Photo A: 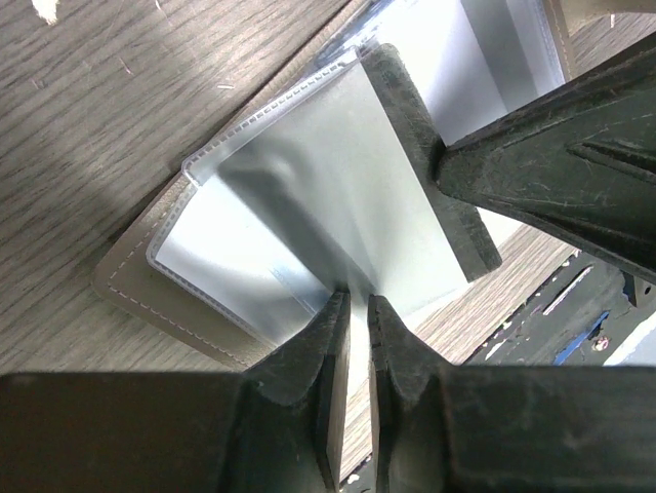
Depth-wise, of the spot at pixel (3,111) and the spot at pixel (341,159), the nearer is the spot at pixel (3,111).
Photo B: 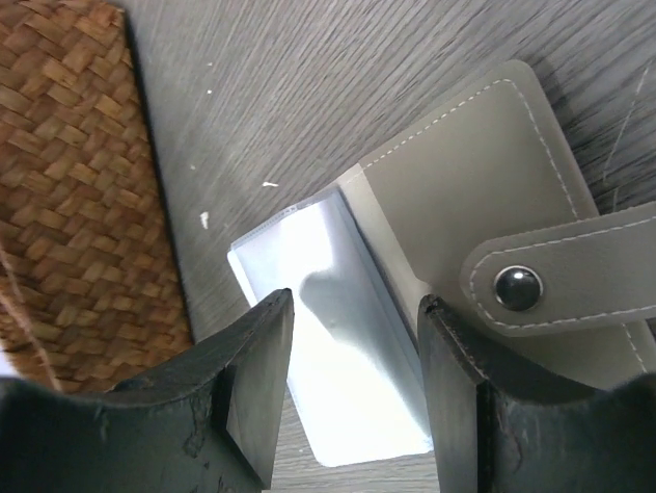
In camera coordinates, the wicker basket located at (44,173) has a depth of 21.5 centimeters.
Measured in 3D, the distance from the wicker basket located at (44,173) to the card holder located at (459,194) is 19.2 centimeters.
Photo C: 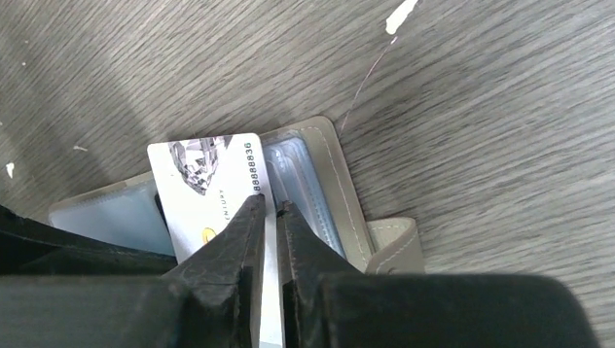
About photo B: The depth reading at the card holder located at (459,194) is 11.9 centimeters.
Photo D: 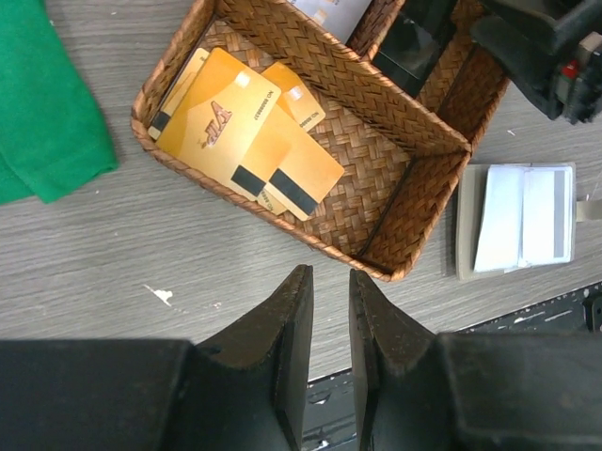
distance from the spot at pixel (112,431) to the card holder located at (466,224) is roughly 36.1 centimeters
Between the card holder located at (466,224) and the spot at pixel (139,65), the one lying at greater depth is the card holder located at (466,224).
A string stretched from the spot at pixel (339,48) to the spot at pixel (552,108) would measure 14.1 centimeters.
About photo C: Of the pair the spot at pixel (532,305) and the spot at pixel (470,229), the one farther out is the spot at pixel (470,229).
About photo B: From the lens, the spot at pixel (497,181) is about 11.1 centimeters away.
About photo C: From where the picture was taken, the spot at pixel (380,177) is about 14.5 centimeters away.
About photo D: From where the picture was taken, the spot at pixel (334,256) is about 24.2 centimeters away.
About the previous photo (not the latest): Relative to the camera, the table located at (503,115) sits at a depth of 12.5 centimeters.
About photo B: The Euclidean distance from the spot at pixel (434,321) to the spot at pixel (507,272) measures 2.3 centimeters.
